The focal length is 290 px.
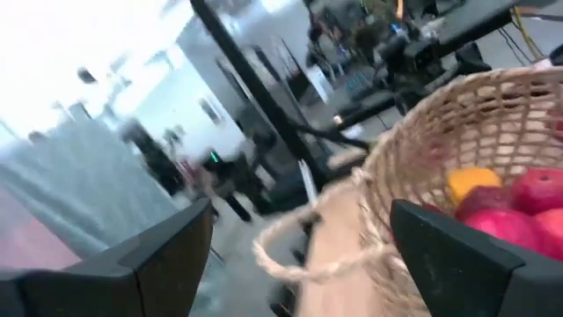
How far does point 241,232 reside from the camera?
9.848 ft

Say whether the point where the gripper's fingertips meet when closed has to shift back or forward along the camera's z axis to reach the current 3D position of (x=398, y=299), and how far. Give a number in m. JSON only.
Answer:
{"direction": "forward", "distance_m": 0.172}

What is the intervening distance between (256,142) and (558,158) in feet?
2.81

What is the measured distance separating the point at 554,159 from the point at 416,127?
7.78 inches

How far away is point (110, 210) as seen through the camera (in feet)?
7.00

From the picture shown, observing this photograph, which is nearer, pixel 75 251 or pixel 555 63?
pixel 555 63

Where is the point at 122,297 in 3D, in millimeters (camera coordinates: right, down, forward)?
(-28, 25, 51)

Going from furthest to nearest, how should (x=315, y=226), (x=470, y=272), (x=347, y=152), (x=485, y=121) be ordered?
1. (x=347, y=152)
2. (x=315, y=226)
3. (x=485, y=121)
4. (x=470, y=272)

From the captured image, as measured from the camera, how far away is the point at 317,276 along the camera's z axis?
0.720ft

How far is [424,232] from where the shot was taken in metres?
0.09

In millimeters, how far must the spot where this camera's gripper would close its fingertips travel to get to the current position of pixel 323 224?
645

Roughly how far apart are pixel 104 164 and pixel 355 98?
2.00m

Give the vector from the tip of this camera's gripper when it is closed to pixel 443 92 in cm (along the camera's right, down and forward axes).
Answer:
(19.3, -10.3, 24.2)

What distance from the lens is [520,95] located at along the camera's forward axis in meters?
0.34

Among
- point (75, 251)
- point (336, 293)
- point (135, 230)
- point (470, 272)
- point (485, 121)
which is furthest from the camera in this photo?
point (135, 230)

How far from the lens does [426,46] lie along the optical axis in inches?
21.36

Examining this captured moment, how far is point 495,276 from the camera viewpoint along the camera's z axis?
0.06 m

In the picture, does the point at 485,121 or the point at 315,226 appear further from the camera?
the point at 315,226

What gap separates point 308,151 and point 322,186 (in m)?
0.12

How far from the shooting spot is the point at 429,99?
0.36 metres

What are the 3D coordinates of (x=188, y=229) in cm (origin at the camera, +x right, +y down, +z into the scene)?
(-2.5, 1.9, 7.9)

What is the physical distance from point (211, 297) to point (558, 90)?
8.168 feet

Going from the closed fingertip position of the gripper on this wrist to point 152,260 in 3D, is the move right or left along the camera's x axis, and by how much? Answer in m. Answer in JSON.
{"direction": "left", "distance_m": 0.038}

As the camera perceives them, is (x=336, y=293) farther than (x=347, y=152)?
No

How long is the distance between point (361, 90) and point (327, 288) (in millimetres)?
930

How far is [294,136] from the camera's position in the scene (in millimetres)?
830

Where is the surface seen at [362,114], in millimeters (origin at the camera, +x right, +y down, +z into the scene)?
(328, -179, 1120)
